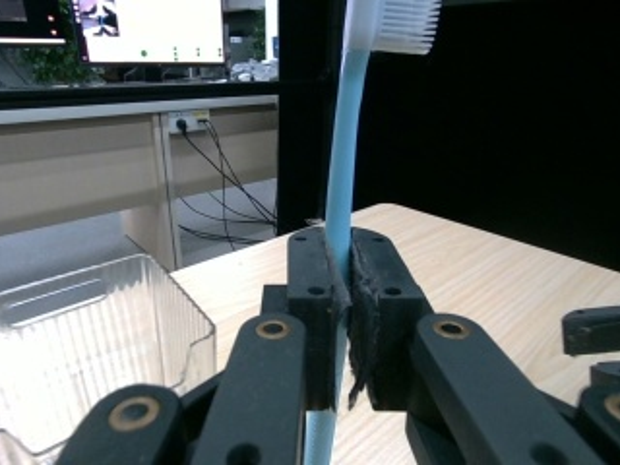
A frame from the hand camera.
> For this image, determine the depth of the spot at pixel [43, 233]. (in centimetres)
218
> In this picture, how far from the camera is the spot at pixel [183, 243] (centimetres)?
206
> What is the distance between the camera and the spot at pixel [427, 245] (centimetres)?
57
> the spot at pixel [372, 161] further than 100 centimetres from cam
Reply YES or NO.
YES
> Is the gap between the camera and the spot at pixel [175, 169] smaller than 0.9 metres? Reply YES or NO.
NO
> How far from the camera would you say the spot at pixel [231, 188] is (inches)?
83
